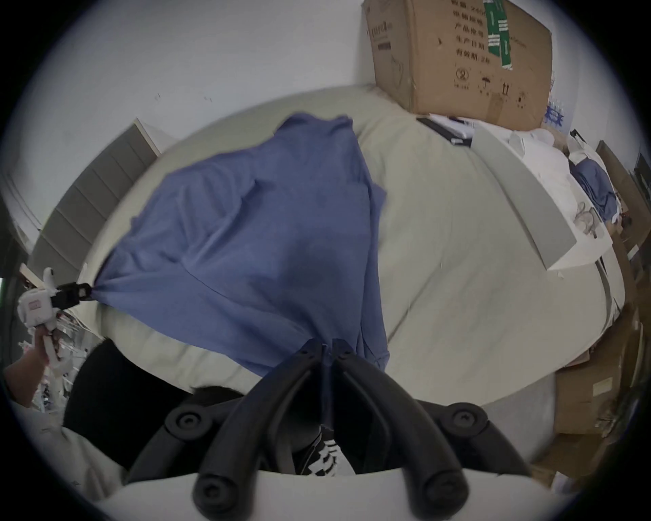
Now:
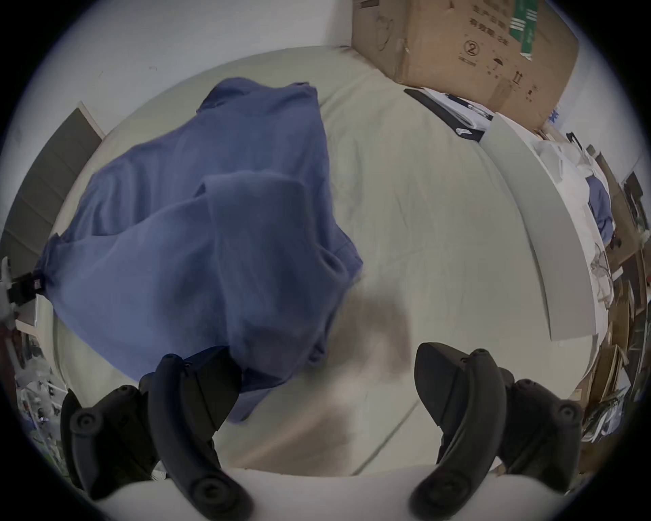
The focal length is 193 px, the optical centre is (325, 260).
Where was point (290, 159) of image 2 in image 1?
[346, 160]
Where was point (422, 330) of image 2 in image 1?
[426, 236]
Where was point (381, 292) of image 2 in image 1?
[399, 217]
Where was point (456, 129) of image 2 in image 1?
[451, 140]
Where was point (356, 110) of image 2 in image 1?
[381, 135]
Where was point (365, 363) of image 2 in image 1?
[393, 249]
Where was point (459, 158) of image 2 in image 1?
[451, 158]
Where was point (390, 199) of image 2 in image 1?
[402, 179]
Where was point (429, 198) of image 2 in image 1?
[426, 178]
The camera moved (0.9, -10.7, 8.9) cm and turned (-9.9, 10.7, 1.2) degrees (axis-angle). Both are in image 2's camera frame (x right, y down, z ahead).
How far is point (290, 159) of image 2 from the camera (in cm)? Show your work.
Match in image 1: (346, 160)
Lens distortion: too large to triangulate
Depth by eye ≈ 13.9 cm
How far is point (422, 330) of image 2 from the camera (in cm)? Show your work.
Match in image 1: (426, 236)
Lens distortion: too large to triangulate
Depth by eye ≈ 11.0 cm
